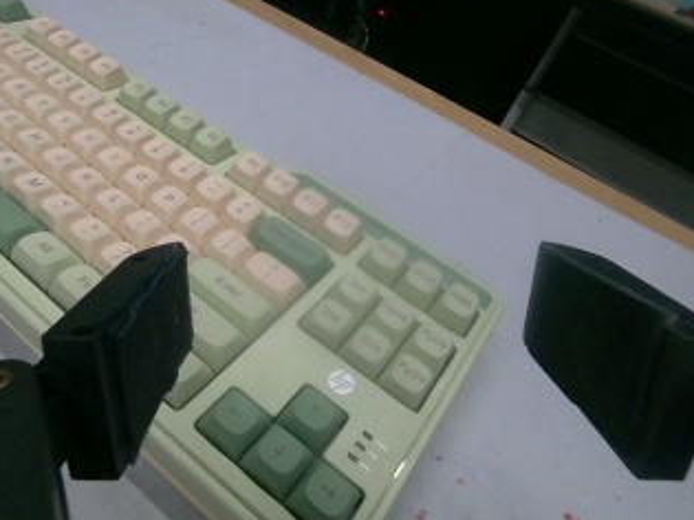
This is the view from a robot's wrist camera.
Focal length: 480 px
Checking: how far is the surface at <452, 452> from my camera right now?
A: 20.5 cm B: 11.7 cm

A: 20.5 cm

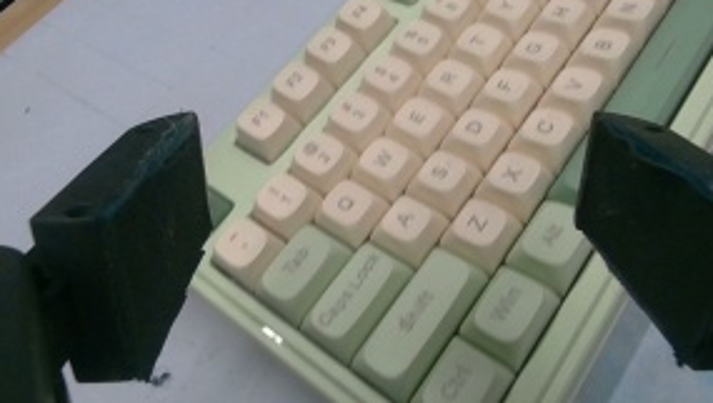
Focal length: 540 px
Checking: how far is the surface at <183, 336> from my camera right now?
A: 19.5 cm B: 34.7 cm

A: 19.5 cm

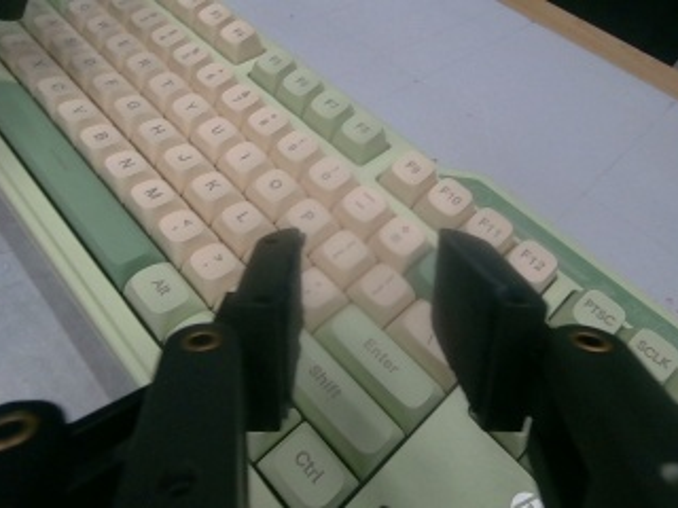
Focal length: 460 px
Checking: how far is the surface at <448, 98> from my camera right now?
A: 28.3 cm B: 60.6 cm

A: 28.3 cm

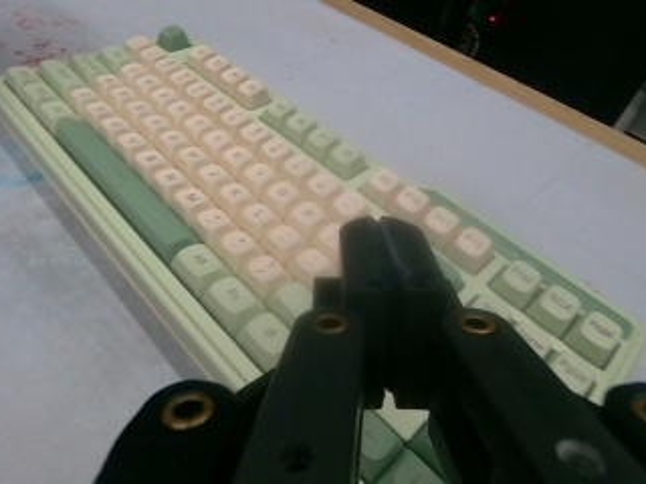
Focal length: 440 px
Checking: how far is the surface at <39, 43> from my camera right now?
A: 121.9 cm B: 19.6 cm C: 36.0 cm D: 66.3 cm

C: 36.0 cm

